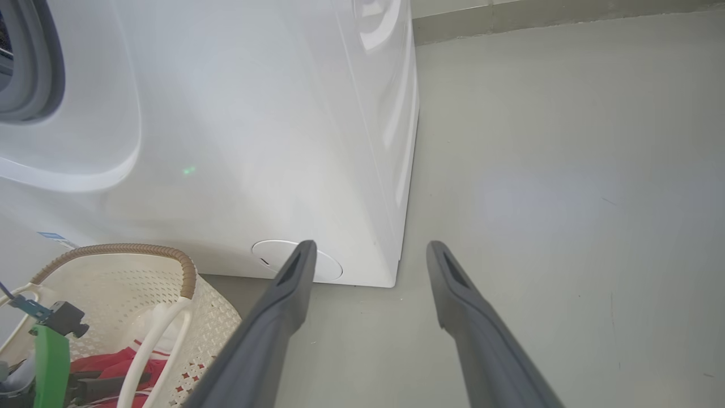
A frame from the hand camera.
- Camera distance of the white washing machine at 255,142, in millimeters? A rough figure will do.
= 168
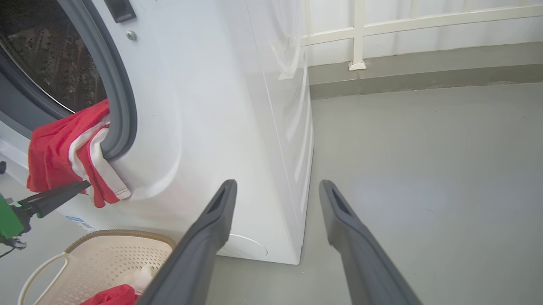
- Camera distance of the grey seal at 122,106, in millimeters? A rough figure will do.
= 224
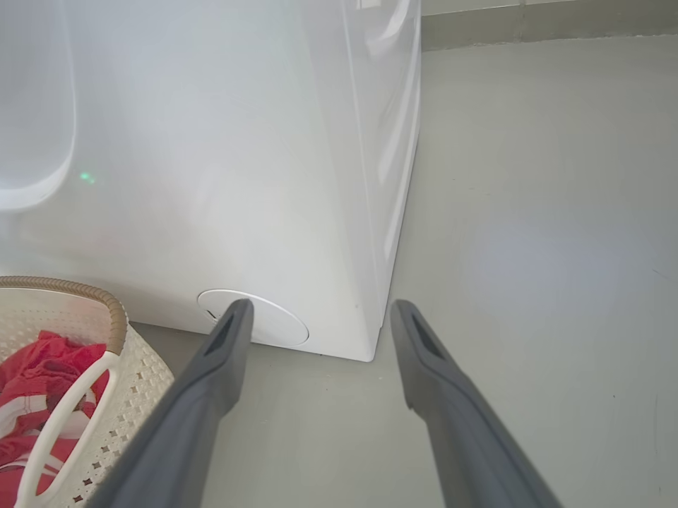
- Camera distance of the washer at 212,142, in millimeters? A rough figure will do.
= 147
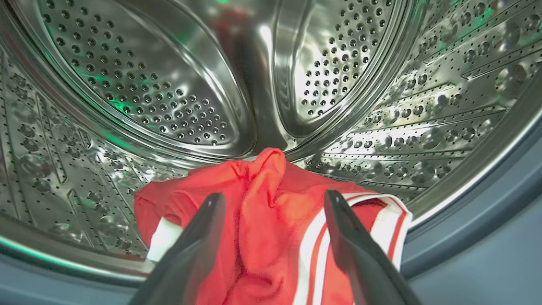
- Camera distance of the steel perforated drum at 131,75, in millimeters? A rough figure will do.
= 373
